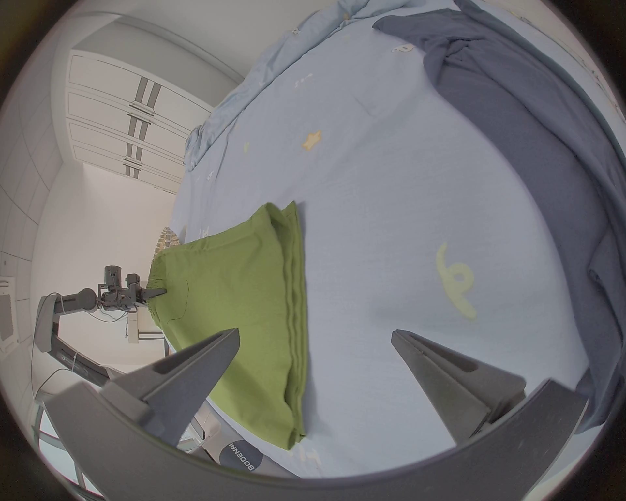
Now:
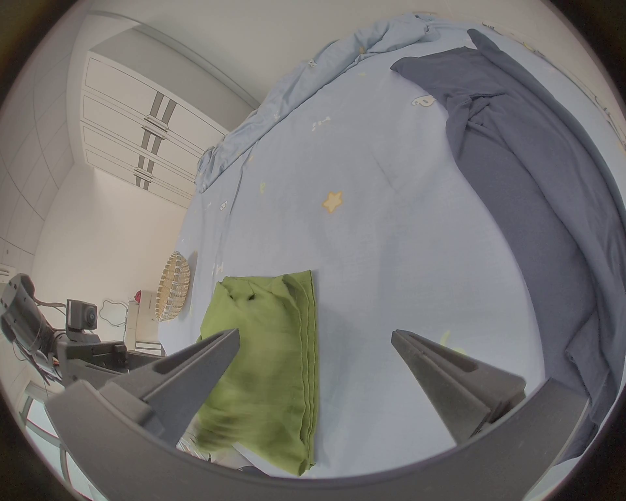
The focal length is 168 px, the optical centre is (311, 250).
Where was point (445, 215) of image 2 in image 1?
[426, 129]
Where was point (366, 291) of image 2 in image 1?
[348, 212]
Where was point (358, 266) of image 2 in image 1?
[338, 190]
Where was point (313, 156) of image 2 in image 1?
[294, 108]
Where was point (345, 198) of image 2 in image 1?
[325, 133]
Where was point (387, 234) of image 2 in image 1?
[367, 154]
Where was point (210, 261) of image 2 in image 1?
[198, 229]
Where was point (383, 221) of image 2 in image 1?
[363, 144]
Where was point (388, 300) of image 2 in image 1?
[372, 217]
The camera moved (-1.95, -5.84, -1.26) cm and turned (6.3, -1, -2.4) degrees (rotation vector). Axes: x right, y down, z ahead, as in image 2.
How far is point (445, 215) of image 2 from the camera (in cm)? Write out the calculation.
Match in image 1: (426, 129)
Lens distortion: too large to triangulate
Depth by eye ~ 13.8 cm
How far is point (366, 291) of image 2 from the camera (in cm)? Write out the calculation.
Match in image 1: (348, 212)
Lens distortion: small
Corrected for the turn = (348, 212) rotated by (-6.3, 1, 2.4) degrees = (352, 233)
Parallax in y = 233 - 291 = -58 px
Pixels from centre = 233 - 250 = -17 px
Depth = (focal length * move down - pixels from centre * move ahead) / parallax = (168 * (-5.84) - (-17) * (-1.26)) / (-58) = (-981.12 - 21.42) / (-58) = -1002.54 / (-58) = 17.3 cm
